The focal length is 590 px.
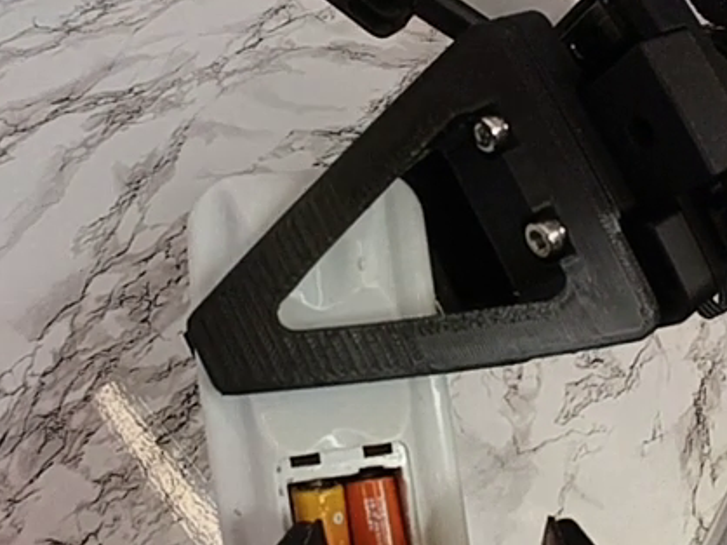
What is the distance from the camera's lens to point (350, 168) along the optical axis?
10.1 centimetres

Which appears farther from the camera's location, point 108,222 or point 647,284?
point 108,222

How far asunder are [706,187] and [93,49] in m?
0.464

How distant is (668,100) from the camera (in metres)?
0.086

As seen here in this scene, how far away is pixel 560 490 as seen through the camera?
293mm

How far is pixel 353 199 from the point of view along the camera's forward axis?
0.100 m

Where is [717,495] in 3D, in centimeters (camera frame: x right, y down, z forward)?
(21.5, 14.2, 30.0)

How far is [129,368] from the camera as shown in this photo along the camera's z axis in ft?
0.965

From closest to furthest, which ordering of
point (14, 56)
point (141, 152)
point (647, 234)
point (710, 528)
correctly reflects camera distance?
point (647, 234) < point (710, 528) < point (141, 152) < point (14, 56)

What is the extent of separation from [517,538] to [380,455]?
215 mm

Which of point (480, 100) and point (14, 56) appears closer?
point (480, 100)

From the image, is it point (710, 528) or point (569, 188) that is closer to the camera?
point (569, 188)

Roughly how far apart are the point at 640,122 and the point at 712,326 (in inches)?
13.90

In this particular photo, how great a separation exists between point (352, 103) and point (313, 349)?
0.361 metres

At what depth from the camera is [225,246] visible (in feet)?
0.357

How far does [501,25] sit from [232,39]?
40.4 cm

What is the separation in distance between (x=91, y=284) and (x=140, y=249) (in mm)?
36

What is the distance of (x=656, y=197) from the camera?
96 mm

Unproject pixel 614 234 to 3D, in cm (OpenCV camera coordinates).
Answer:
(4.4, -0.7, 9.7)

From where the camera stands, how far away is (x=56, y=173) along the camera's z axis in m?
0.352

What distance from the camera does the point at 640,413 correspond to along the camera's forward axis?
1.070ft

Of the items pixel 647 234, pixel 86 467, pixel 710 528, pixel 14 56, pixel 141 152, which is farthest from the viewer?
pixel 14 56

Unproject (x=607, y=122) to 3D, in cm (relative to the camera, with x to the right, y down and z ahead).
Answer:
(4.5, -2.7, 9.9)
